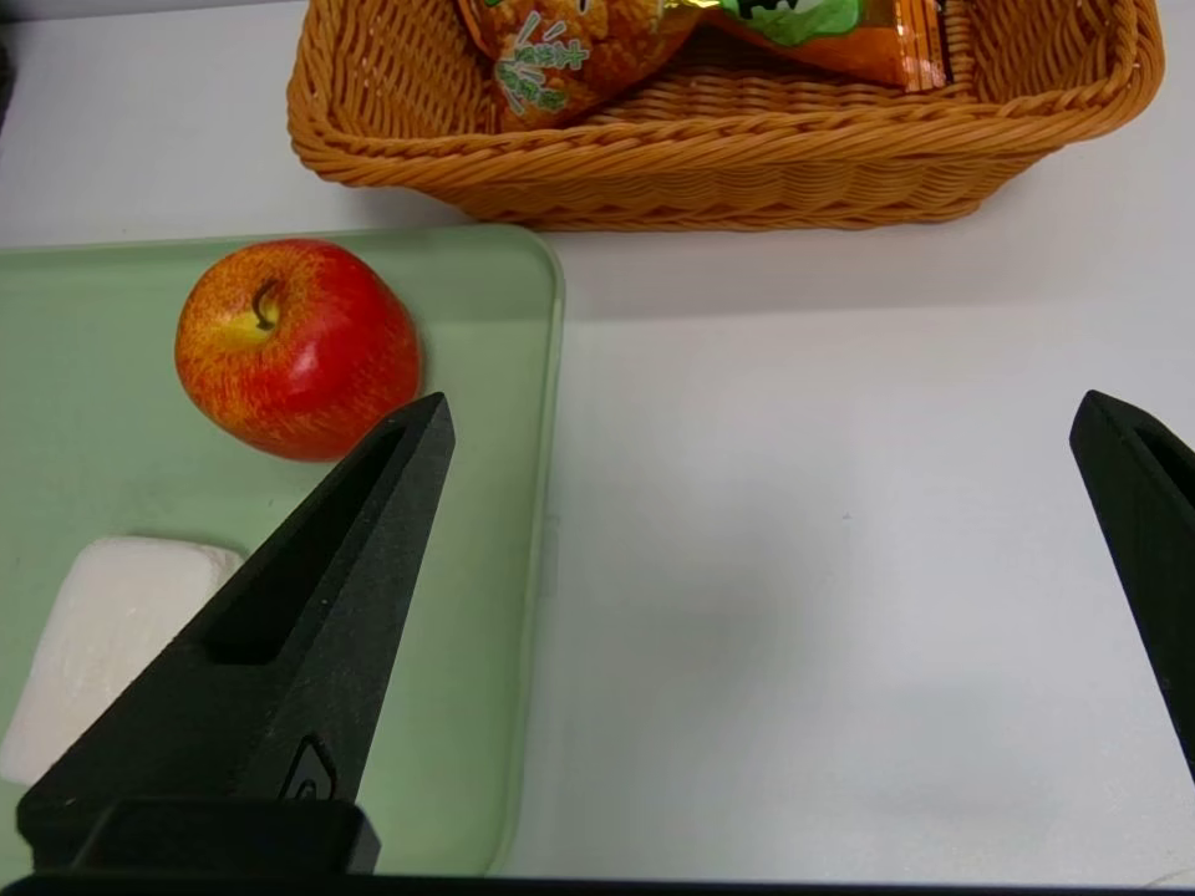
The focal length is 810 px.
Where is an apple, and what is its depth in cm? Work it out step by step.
Pixel: (299, 350)
Edges: (208, 417), (379, 277)
Span in pixels = sqrt((379 - 208)^2 + (417 - 277)^2) = 221 px
Actual span ≈ 7.3 cm
Depth = focal length * actual span / span in pixels = 810 * 7.3 / 221 = 26.8 cm
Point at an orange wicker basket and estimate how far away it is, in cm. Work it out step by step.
Pixel: (747, 144)
Edges: (289, 115), (1135, 115)
Span in pixels = 1135 - 289 = 846 px
Actual span ≈ 27.8 cm
Depth = focal length * actual span / span in pixels = 810 * 27.8 / 846 = 26.6 cm
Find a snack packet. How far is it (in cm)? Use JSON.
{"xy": [575, 47], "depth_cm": 31.5}
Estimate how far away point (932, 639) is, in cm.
27.6
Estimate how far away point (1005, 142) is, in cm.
24.8
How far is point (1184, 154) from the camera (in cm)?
33.8
